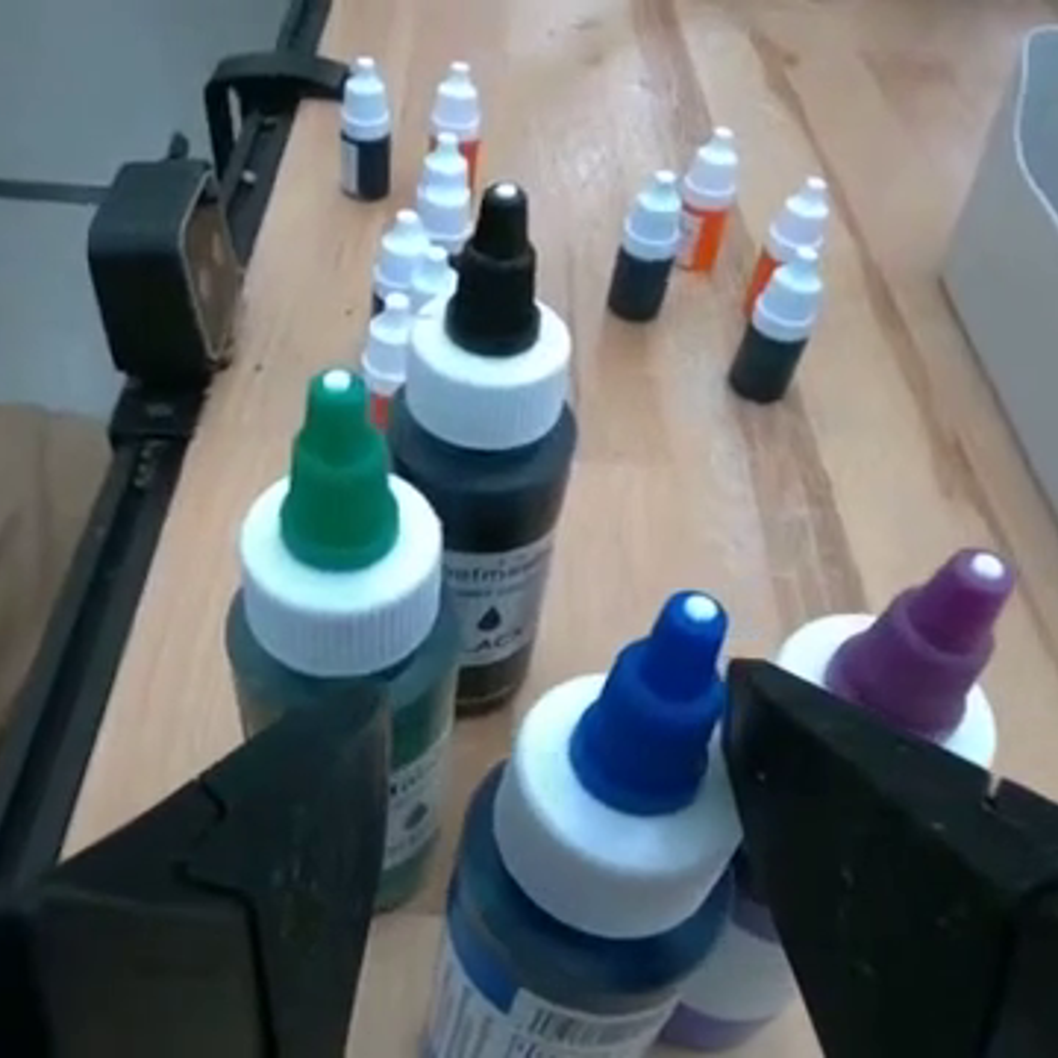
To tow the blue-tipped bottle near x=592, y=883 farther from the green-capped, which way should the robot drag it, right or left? Right
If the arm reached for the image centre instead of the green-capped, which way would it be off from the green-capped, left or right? Right
